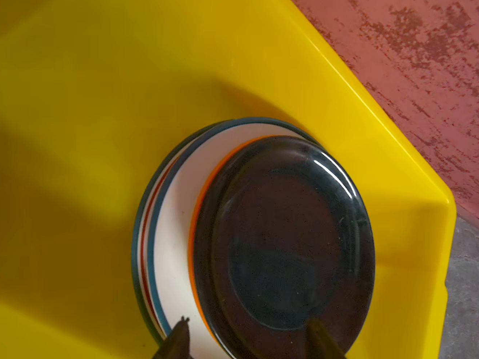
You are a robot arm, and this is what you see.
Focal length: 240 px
### hmm, the black plate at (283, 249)... left of my hand or right?
Right.

### how much sideways and how much vertical for the gripper to target the yellow plastic bin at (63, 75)
Left 0.131 m and up 0.080 m.

### How far in front of the end effector tip, along its axis, is the black plate?
0.077 m.

### How far ahead along the tool axis is the yellow plastic bin from the TCP?
0.133 m.

